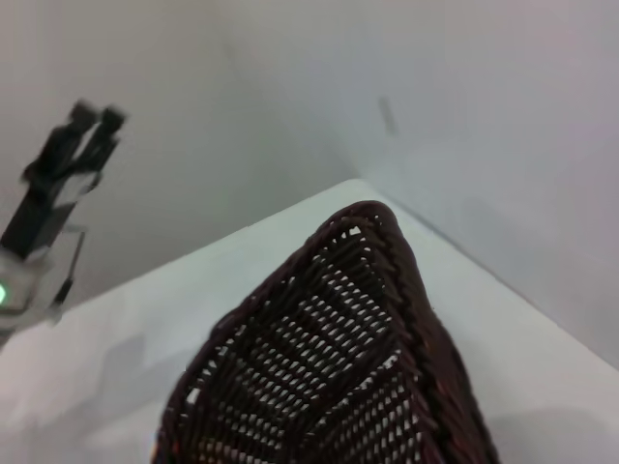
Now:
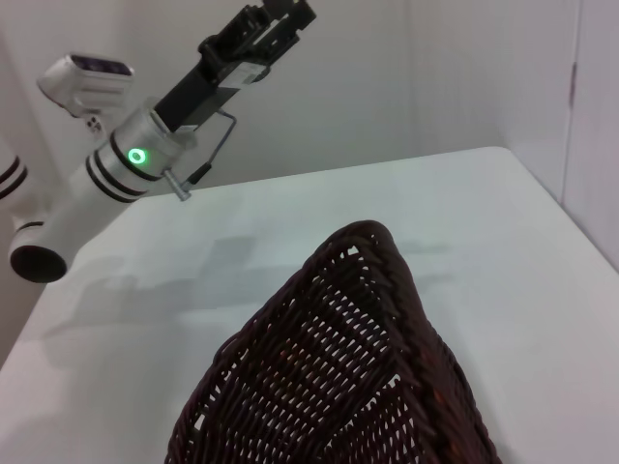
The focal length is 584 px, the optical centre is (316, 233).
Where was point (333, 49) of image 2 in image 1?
[172, 134]
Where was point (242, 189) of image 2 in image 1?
[121, 291]
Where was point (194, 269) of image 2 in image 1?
[92, 386]
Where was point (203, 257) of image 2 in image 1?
[98, 372]
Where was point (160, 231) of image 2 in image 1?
[46, 360]
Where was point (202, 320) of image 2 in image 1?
[112, 436]
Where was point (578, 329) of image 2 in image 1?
[454, 322]
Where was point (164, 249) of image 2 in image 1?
[56, 377]
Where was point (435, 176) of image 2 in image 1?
[301, 222]
